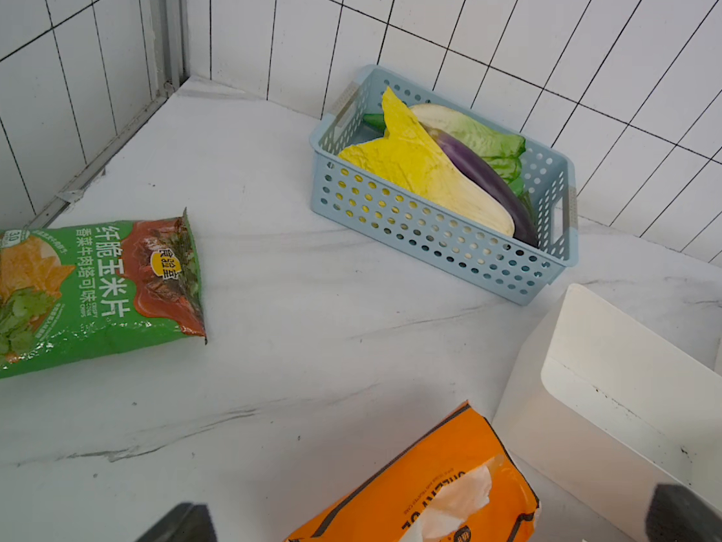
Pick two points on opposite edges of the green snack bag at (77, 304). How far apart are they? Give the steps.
Physical size ≈ 9.8 cm
Opposite edges: (70, 228), (83, 359)
Apparent size = sqrt((83 - 70)^2 + (359 - 228)^2) = 132 px
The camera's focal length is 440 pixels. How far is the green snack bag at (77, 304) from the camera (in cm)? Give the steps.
Distance = focal length * physical size / apparent size = 440 * 9.8 / 132 = 32.7 cm
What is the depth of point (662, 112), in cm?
57.3
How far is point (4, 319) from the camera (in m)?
0.283
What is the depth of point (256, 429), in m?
0.323
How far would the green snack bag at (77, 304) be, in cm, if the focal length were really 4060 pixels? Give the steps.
Distance = focal length * physical size / apparent size = 4060 * 9.8 / 132 = 301.4 cm
